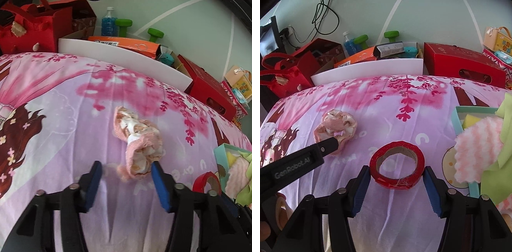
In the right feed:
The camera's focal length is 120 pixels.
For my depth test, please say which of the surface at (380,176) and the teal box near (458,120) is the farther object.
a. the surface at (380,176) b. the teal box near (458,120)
b.
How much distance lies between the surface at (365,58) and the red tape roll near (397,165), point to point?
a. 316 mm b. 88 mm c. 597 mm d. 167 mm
a.
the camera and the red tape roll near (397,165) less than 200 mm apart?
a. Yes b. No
a.
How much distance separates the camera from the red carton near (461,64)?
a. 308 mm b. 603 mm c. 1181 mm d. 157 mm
a.
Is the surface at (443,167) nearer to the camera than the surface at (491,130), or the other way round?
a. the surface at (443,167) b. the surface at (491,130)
b.
